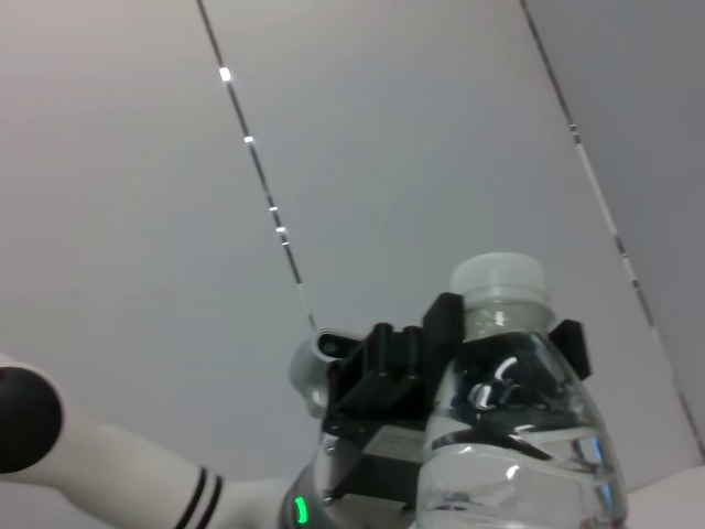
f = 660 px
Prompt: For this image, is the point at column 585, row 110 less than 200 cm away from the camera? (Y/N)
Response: Y.

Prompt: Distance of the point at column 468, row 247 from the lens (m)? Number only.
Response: 0.81

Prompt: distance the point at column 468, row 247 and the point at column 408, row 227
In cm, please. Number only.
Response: 8

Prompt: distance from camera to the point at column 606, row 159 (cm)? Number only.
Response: 79

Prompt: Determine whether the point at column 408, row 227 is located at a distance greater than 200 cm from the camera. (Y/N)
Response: N.

